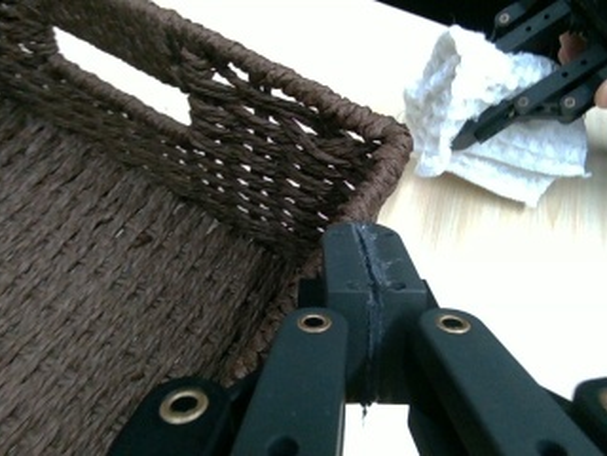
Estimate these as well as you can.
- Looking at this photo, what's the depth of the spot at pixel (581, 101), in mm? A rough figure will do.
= 218
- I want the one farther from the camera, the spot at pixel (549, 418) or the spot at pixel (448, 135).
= spot at pixel (448, 135)
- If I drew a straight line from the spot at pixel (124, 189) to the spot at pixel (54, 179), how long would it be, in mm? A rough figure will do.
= 41
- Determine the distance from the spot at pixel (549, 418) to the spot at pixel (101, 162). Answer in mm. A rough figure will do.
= 273
